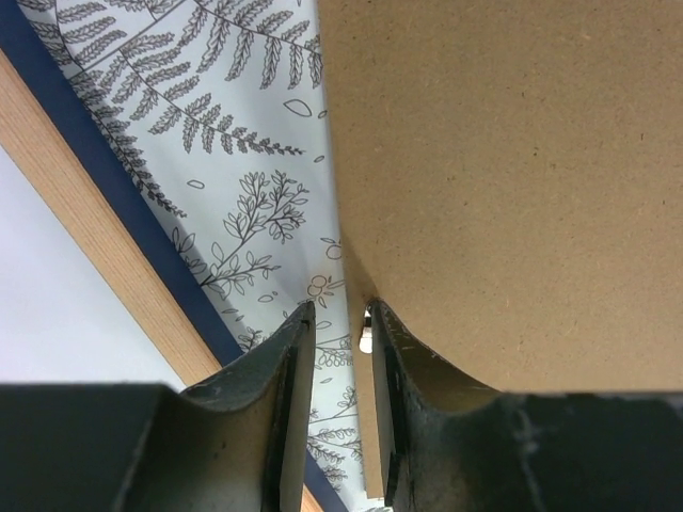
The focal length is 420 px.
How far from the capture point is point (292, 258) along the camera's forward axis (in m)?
0.145

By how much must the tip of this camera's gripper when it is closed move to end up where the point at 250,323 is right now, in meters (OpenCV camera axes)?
(-0.034, 0.005, 0.006)

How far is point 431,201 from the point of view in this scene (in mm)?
139

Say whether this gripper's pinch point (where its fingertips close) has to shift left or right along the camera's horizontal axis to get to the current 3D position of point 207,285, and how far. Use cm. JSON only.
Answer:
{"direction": "left", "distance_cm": 4.7}

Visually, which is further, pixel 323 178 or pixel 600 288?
pixel 600 288

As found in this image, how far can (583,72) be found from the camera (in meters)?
0.124

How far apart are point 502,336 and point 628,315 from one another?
52 mm

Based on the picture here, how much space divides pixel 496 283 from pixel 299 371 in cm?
8.9

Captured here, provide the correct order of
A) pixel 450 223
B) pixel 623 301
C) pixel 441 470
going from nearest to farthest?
pixel 441 470
pixel 450 223
pixel 623 301

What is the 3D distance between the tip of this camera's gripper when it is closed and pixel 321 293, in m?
0.010

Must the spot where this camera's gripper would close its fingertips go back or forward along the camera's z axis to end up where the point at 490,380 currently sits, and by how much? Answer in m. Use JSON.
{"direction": "forward", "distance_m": 0.028}

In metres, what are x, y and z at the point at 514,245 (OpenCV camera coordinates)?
(0.059, -0.004, 0.148)

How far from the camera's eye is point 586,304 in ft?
0.535

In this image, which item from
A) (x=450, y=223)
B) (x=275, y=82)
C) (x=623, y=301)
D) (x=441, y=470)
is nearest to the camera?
(x=441, y=470)

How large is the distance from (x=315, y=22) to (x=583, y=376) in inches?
6.84

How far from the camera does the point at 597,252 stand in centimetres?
15.2

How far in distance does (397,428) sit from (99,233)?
0.314ft

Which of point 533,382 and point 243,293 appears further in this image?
point 533,382

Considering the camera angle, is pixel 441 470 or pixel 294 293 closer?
pixel 441 470

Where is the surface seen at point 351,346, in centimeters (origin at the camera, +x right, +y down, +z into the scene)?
(0.1, 3.5, 16.3)

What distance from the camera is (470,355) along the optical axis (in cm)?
17.0

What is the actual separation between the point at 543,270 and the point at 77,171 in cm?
15.2

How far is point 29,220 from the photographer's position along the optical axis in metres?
0.132

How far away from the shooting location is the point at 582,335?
17.0 centimetres

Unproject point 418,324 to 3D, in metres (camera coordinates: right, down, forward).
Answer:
(0.027, 0.026, 0.161)

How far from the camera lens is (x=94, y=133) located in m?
0.118
